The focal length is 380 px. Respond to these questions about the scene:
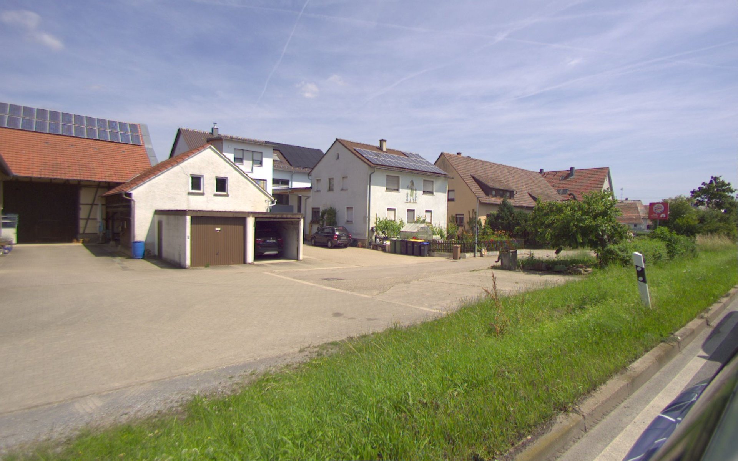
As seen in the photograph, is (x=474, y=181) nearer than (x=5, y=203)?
No

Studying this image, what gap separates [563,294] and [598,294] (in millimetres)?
893

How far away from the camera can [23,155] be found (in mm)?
26753

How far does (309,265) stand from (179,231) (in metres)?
6.22

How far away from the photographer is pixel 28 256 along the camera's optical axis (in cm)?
1973

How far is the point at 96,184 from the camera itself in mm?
29567

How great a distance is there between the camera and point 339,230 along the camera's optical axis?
30.7m

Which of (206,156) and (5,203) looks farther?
(5,203)

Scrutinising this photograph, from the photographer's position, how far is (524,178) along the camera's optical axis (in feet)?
180

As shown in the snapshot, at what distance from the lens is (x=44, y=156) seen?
27.6 m

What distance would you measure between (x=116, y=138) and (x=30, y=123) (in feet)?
18.4

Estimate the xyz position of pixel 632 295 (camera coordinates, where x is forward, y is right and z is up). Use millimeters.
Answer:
(7120, 5019, -1249)

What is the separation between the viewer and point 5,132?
28.1 m

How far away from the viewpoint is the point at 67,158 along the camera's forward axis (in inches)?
1119

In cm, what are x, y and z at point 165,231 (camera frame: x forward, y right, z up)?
(1942, -1013, -25)

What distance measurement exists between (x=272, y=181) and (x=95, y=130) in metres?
17.3

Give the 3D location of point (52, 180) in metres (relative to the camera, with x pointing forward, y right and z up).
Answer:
(27.88, -22.80, 3.23)

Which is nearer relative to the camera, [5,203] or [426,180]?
[5,203]

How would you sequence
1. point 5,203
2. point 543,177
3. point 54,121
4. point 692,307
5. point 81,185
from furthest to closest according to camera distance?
point 543,177 → point 54,121 → point 81,185 → point 5,203 → point 692,307

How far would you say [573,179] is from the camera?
2689 inches

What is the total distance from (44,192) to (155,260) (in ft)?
49.5

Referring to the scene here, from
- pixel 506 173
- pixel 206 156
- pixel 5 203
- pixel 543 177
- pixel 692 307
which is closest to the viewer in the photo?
pixel 692 307

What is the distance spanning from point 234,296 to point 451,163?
3785 centimetres
